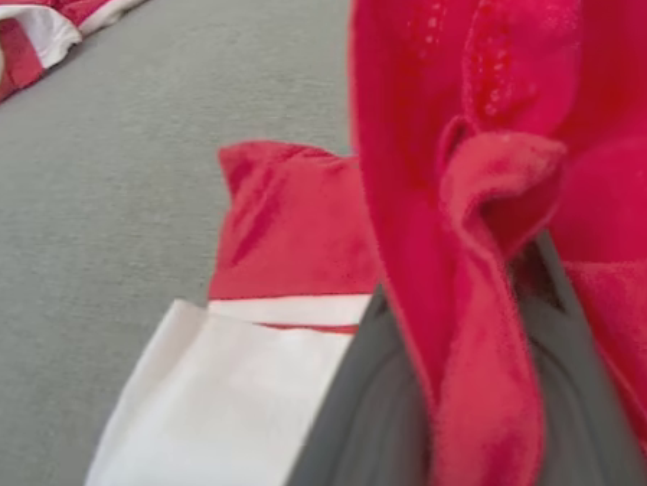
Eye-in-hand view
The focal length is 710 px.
What is the true 3D distance from the spot at pixel column 167, row 218 to the spot at pixel column 105, row 202?
=> About 4.9 cm.
Which one is more in the foreground, the spot at pixel column 110, row 124 or the spot at pixel column 58, row 426?
=> The spot at pixel column 58, row 426.
What's the z-distance of the spot at pixel column 39, row 273 from the camera?
=> About 34.0 cm.
What is the Euclidean distance between the spot at pixel column 196, row 284 and the spot at pixel column 39, row 273?
=> About 9.8 cm.
The spot at pixel column 72, row 69 to the spot at pixel column 110, row 124, how far?
=> About 12.0 cm.
